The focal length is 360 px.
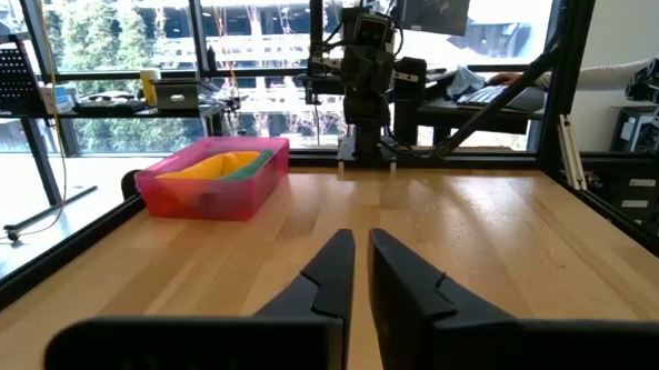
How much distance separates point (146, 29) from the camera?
9.265 feet

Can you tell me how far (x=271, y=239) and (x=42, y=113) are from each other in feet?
8.678

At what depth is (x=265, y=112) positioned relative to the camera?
2899 mm

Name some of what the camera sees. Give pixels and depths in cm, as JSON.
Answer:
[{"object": "orange roll", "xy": [207, 169], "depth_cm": 62.1}, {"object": "pink basket", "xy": [210, 192], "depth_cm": 53.9}]

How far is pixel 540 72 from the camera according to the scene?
2.204 ft

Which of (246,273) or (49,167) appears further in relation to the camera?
(49,167)

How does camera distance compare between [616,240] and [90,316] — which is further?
[616,240]

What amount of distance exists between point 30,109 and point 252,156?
2500mm

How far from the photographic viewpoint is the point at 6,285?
0.378 m

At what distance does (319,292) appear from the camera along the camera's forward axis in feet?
0.214

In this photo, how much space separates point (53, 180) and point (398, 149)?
11.140 ft

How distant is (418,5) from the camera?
3.930ft

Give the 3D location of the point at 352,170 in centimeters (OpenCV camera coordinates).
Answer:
(4.8, -3.0, 75.1)

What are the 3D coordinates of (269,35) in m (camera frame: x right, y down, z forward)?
(-0.454, -1.133, 2.711)

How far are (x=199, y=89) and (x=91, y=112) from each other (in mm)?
736

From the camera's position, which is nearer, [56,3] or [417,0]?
[417,0]

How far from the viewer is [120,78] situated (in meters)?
2.936

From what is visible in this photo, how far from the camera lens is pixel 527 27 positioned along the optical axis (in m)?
2.535
